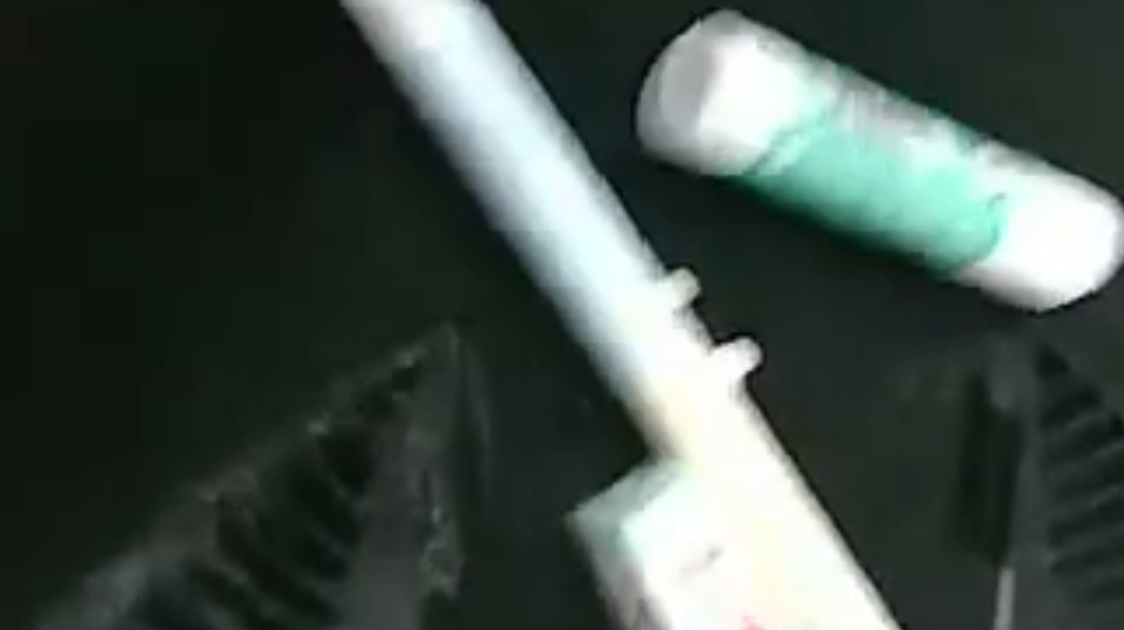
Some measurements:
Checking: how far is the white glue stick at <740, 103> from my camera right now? About 235 mm
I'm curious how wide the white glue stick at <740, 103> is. About 24 mm
